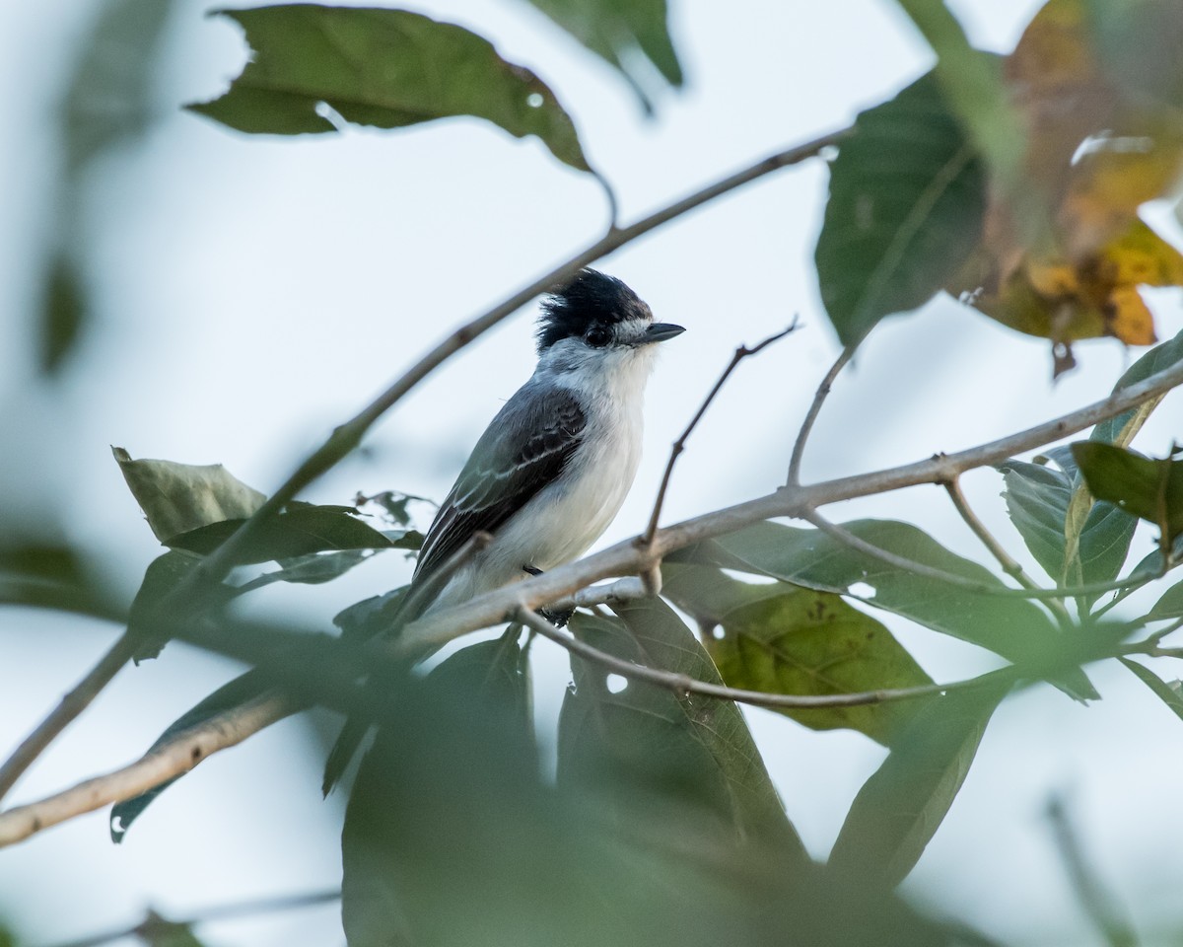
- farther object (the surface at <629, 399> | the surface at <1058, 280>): The surface at <629, 399>
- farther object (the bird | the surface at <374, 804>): The bird
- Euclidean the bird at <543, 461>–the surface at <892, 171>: 19.6 cm
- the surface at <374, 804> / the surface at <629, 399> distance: 26.5 cm
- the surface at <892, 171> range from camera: 22.3 cm
